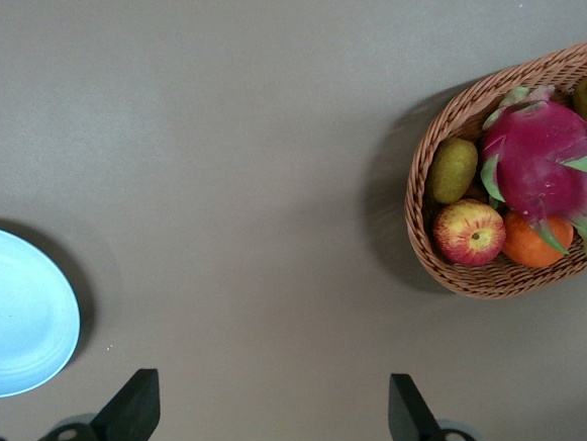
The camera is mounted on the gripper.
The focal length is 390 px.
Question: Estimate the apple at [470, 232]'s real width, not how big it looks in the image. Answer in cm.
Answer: About 8 centimetres.

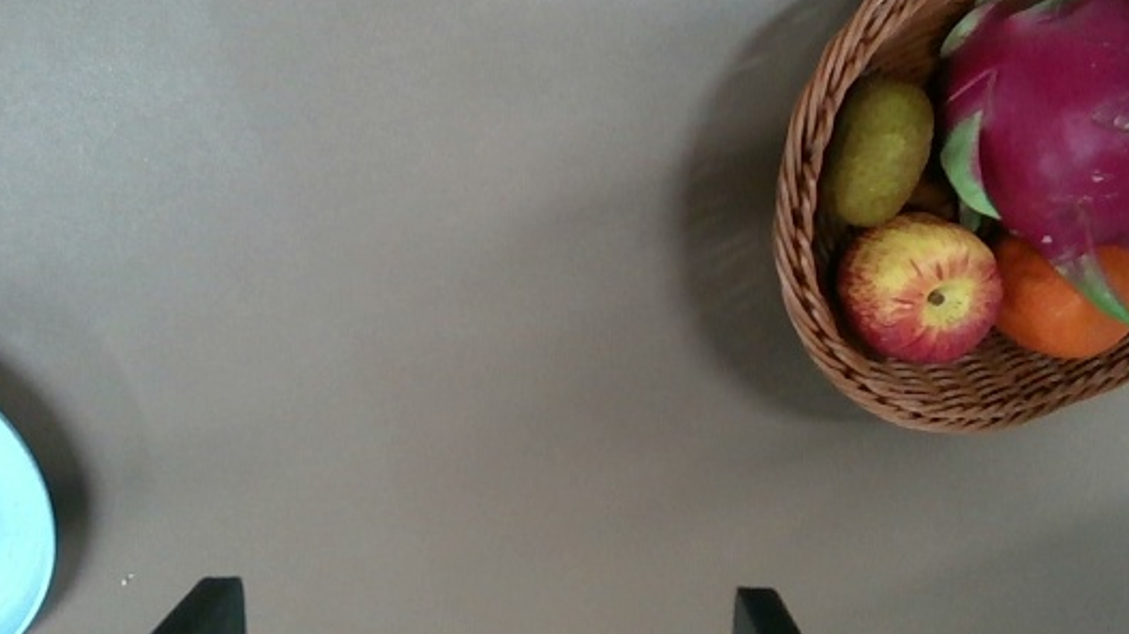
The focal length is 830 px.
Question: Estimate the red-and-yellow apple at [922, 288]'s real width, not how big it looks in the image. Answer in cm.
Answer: About 7 centimetres.

